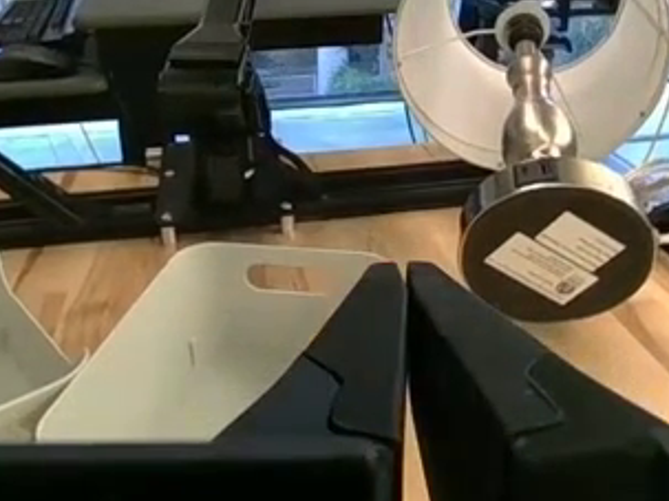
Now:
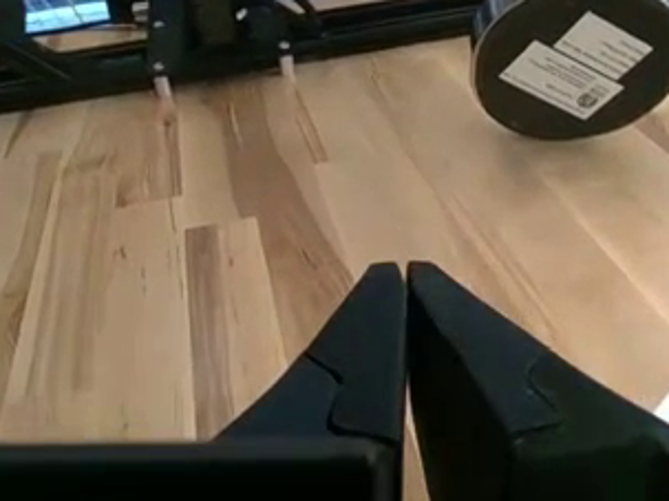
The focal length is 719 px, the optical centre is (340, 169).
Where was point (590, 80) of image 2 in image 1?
[568, 270]
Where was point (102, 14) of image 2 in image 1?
[116, 153]
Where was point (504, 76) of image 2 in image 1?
[489, 260]
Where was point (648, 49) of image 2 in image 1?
[621, 247]
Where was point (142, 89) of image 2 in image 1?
[148, 235]
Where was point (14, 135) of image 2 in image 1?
[22, 273]
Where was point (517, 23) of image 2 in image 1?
[502, 216]
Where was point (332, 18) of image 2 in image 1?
[333, 180]
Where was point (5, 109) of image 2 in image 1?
[16, 245]
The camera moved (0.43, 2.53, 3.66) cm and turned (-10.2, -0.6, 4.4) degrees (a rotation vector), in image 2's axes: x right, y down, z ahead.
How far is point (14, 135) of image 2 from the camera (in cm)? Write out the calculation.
Same point in image 1: (22, 273)
Lens distortion: small
With the camera's turn undone = (22, 273) rotated by (10.2, 0.6, -4.4) degrees = (39, 168)
Shift in y = 168 - 135 = 33 px
Pixels from centre = 168 - 169 = -1 px
Depth = (focal length * move down - pixels from centre * move ahead) / shift = (719 * 2.53 - (-1) * 3.66) / 33 = (1819.07 - (-3.66)) / 33 = 1822.73 / 33 = 55.2 cm
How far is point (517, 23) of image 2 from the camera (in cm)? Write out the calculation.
Same point in image 1: (502, 216)
Lens distortion: small
With the camera's turn undone = (502, 216) rotated by (10.2, 0.6, -4.4) degrees = (509, 75)
Shift in y = 75 - 23 = 52 px
Pixels from centre = 75 - 169 = -94 px
Depth = (focal length * move down - pixels from centre * move ahead) / shift = (719 * 2.53 - (-94) * 3.66) / 52 = (1819.07 - (-344.04)) / 52 = 2163.11 / 52 = 41.6 cm
